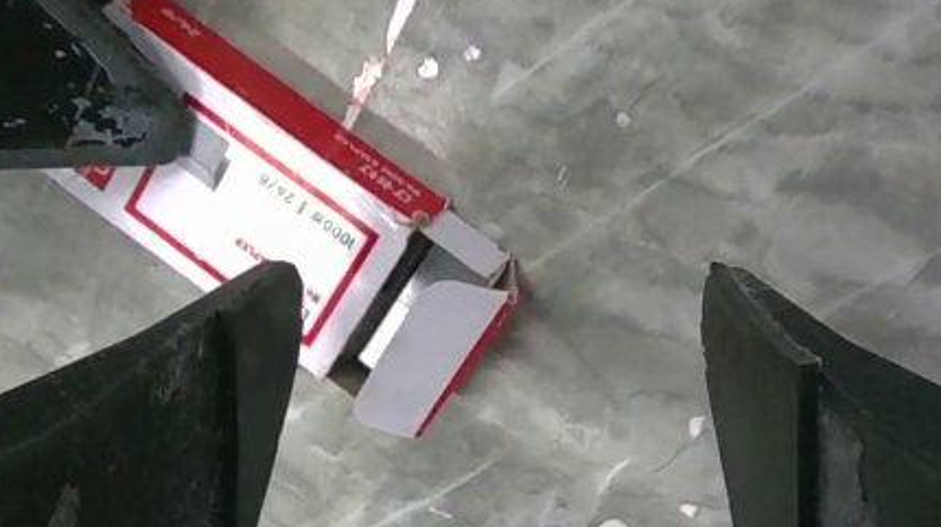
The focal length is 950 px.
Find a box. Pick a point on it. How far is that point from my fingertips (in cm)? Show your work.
Where the fingertips would meet: pixel (499, 292), depth: about 14.9 cm
Box: pixel (283, 193), depth: about 16.8 cm
Forward = object depth - fingertip depth = 16.8 - 14.9 = 1.9 cm
Right of the fingertips: about -3.9 cm
Down from the fingertips: about -1.5 cm
Straight-line distance = sqrt(forward^2 + right^2 + down^2) = sqrt(1.9^2 + (-3.9)^2 + (-1.5)^2) = 4.6 cm
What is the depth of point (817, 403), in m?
0.089
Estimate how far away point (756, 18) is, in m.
0.156
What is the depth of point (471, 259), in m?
0.169
